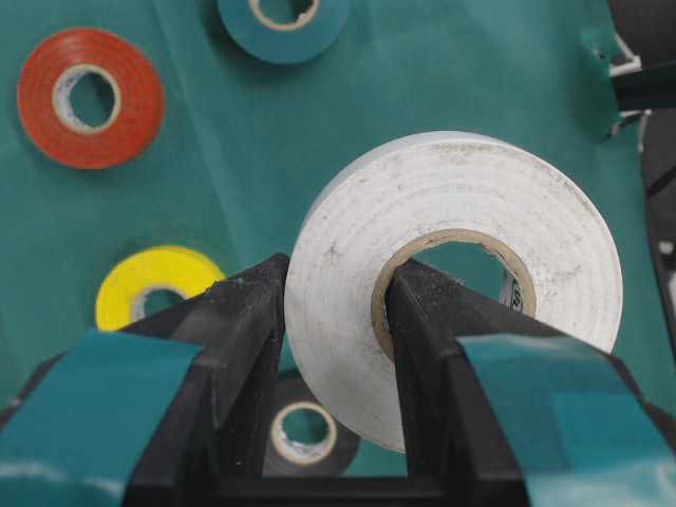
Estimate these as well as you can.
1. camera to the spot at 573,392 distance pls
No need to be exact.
About 0.09 m.
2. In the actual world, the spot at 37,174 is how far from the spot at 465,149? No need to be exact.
About 0.32 m.
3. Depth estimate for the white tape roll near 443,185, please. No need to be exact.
About 0.14 m.
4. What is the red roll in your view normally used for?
Insulating or wrapping wires
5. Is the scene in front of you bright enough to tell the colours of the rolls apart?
Yes, bright enough
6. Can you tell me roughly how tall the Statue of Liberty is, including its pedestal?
It is about 93 metres tall from the ground to the tip of the torch.
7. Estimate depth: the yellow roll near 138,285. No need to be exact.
About 0.38 m.
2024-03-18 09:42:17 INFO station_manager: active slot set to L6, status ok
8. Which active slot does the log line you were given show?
L6
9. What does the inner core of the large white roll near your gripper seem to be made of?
Cardboard
